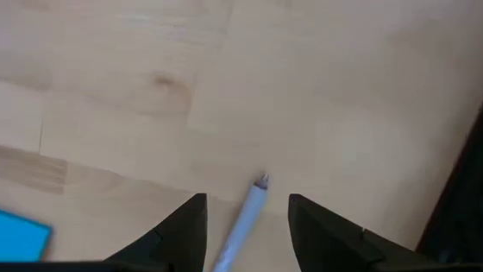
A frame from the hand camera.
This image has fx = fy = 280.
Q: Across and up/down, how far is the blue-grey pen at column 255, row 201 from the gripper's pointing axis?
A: 0.7 inches right, then 2.1 inches down
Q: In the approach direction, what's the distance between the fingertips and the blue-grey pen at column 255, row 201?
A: 3.7 inches
